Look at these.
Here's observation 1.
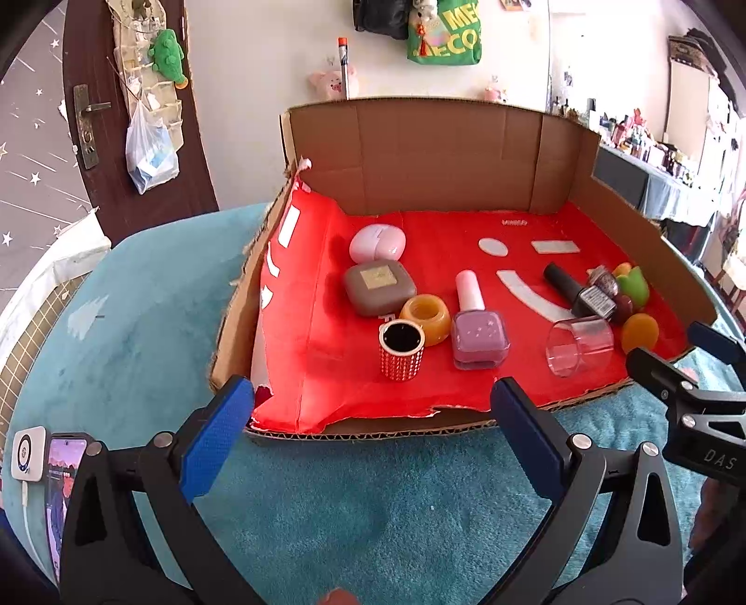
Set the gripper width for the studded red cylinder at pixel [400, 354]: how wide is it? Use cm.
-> 2.4 centimeters
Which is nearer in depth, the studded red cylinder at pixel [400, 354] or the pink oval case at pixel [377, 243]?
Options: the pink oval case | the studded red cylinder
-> the studded red cylinder
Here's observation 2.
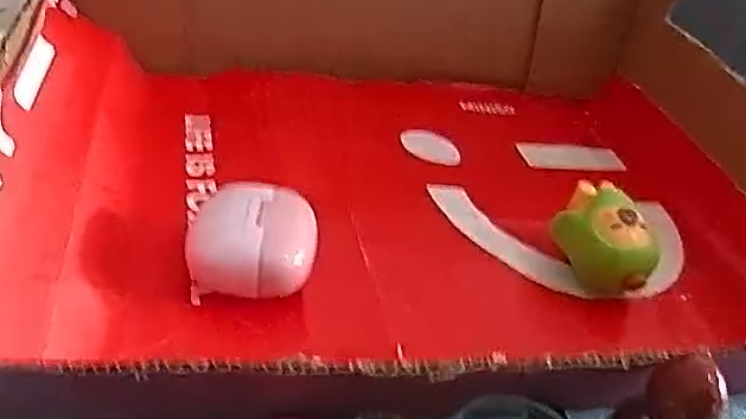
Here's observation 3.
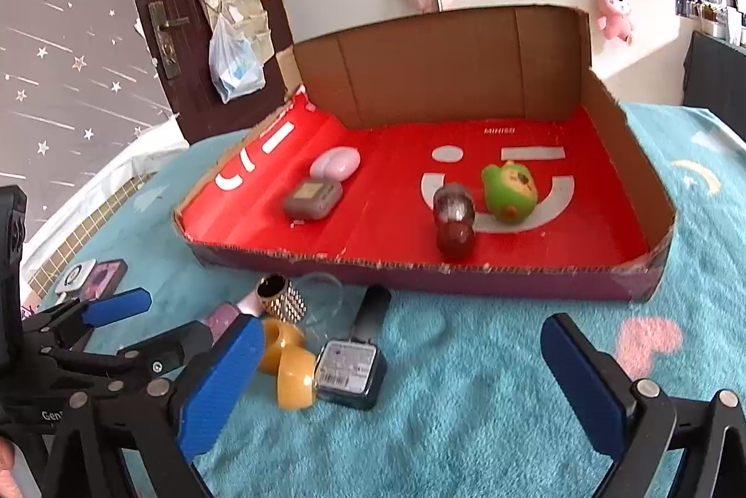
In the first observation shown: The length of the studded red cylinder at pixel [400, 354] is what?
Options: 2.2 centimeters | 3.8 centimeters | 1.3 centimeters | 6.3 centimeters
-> 3.8 centimeters
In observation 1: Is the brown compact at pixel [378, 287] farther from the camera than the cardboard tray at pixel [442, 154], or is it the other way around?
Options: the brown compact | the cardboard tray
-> the cardboard tray
